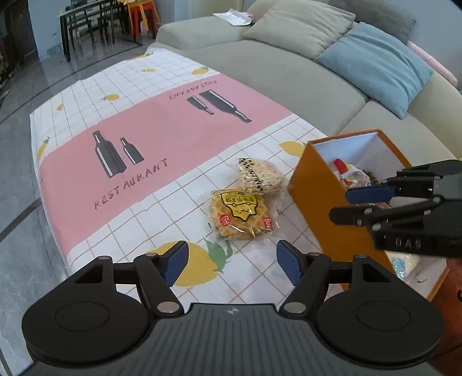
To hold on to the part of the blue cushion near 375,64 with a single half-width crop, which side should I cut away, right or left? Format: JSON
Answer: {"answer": "left"}
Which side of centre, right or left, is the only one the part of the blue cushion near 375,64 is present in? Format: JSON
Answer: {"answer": "right"}
